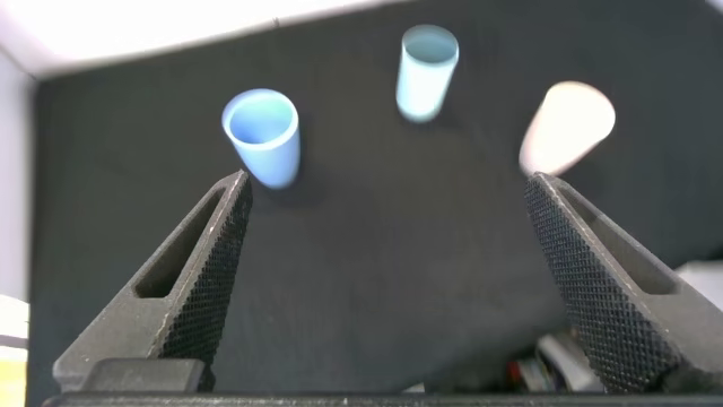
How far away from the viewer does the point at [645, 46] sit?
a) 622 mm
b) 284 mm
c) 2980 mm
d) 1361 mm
a) 622 mm

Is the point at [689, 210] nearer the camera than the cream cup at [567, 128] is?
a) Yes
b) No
b) No

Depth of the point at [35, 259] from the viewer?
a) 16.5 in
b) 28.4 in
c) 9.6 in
a) 16.5 in

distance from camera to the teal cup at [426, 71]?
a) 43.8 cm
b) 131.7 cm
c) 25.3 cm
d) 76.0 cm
a) 43.8 cm

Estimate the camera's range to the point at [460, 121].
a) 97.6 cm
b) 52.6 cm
b) 52.6 cm

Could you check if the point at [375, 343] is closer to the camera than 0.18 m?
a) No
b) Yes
a) No

